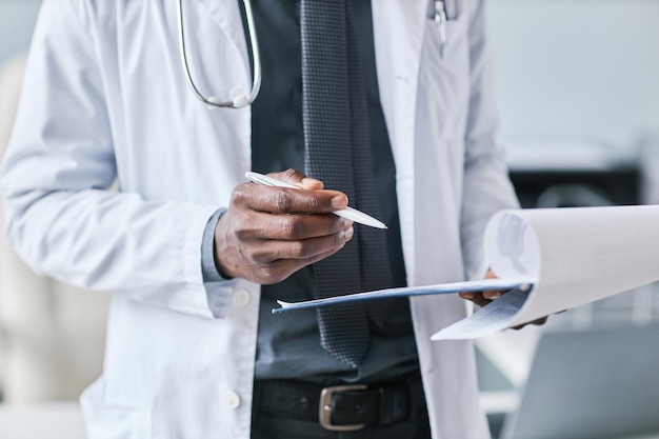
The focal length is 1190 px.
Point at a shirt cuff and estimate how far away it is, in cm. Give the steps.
Pixel: (210, 251)
Edges: (208, 282), (217, 210)
Span in the image = √((217 - 208)² + (282 - 210)²) = 73 px
Real span ≈ 7.1 cm
Depth = focal length · real span / span in the image = 1190 · 7.1 / 73 = 115.7 cm
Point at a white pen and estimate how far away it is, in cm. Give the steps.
Pixel: (341, 213)
Edges: (245, 173), (386, 227)
Span in the image = √((386 - 245)² + (227 - 173)²) = 151 px
Real span ≈ 12.6 cm
Depth = focal length · real span / span in the image = 1190 · 12.6 / 151 = 99.3 cm
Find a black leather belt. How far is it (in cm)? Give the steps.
Pixel: (342, 402)
Edges: (256, 400), (424, 404)
Span in the image = √((424 - 256)² + (404 - 400)²) = 168 px
Real span ≈ 17.3 cm
Depth = focal length · real span / span in the image = 1190 · 17.3 / 168 = 122.5 cm
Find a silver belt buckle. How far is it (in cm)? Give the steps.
Pixel: (330, 407)
Edges: (330, 430), (341, 385)
Span in the image = √((341 - 330)² + (430 - 385)²) = 46 px
Real span ≈ 4.7 cm
Depth = focal length · real span / span in the image = 1190 · 4.7 / 46 = 121.6 cm
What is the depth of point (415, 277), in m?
1.274
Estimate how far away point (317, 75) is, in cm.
122.4
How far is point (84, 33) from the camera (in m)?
1.220
